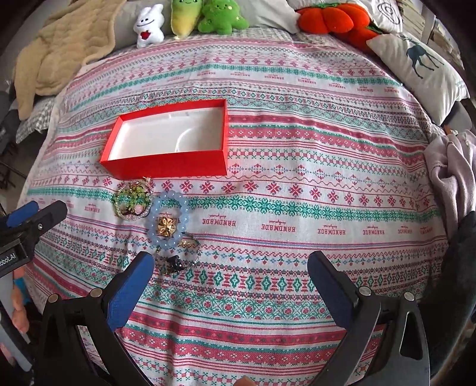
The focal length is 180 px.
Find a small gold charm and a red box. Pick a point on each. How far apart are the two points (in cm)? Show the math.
Small gold charm: pixel (166, 227), depth ~ 22.2 cm
Red box: pixel (151, 142), depth ~ 23.7 cm
Gap in the image plane ~ 12.3 cm
Depth gap = 23.7 - 22.2 = 1.5 cm
Distance = sqrt(gap in the image plane**2 + depth gap**2) = sqrt(12.3**2 + 1.5**2) = 12.4 cm
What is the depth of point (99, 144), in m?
0.27
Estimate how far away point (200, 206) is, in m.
0.23
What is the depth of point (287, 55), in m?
0.32
